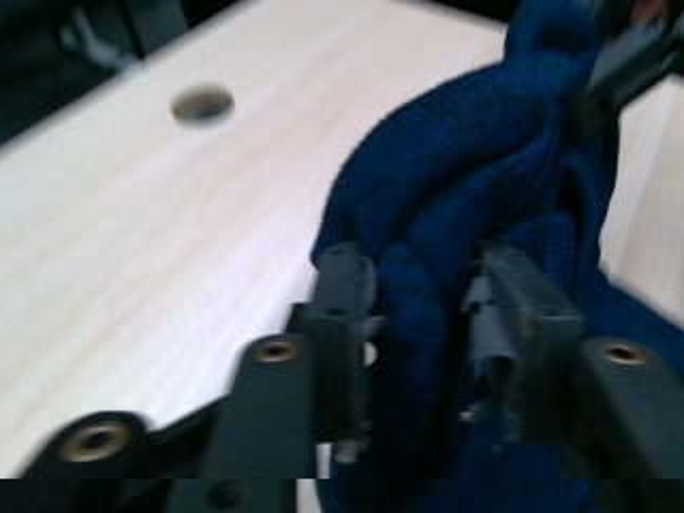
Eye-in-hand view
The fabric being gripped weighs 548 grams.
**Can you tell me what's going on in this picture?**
A dark gripper is holding a bunched-up piece of blue knit fabric over a pale wooden table, with another dark gripper-like device near the top right.

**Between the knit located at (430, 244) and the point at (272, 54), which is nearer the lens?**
the knit located at (430, 244)

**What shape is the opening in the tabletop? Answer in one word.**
Round

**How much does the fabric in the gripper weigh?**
548 grams

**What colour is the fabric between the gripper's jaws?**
The fabric is dark blue.

